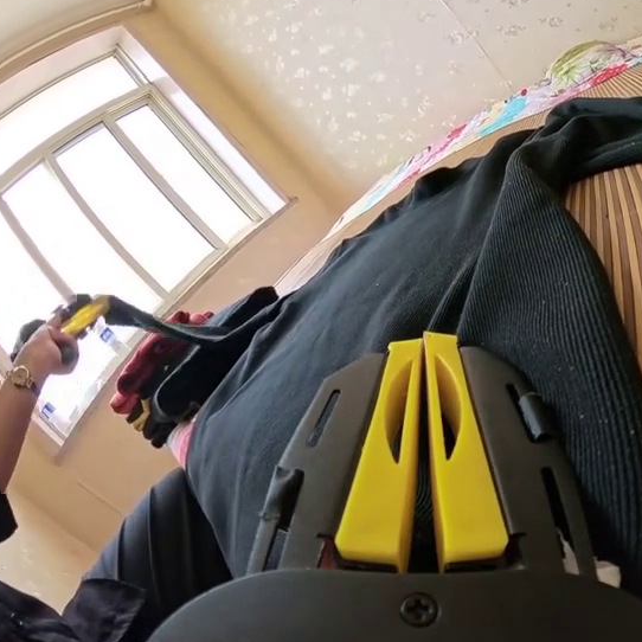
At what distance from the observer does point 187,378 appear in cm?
70.3

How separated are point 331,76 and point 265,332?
6.025 ft

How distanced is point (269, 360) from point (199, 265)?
1861 millimetres

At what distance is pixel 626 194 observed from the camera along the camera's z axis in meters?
0.128

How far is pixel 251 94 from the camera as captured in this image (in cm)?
203.4

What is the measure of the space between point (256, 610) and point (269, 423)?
0.205 m

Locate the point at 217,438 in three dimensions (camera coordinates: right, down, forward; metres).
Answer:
(-0.109, 0.114, 0.320)

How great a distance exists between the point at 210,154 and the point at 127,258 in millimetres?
891

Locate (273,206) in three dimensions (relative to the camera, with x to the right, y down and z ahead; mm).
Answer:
(-349, -768, 2226)

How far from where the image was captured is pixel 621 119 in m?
0.163

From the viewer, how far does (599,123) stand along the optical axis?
178mm

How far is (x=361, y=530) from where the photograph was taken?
0.192 feet

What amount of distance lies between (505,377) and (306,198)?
2310 mm

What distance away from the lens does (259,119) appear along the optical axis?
2152mm

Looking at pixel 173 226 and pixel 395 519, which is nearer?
pixel 395 519

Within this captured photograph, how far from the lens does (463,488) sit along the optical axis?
0.061 metres

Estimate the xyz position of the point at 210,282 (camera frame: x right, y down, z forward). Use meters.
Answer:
(-0.636, -0.221, 1.884)

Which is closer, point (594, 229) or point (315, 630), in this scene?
point (315, 630)

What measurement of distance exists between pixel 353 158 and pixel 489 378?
7.101 ft

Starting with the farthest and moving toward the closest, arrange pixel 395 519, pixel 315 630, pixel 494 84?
pixel 494 84 → pixel 395 519 → pixel 315 630

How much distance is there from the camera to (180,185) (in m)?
2.141

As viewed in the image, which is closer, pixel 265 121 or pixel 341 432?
pixel 341 432

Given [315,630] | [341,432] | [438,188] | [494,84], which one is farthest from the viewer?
[494,84]
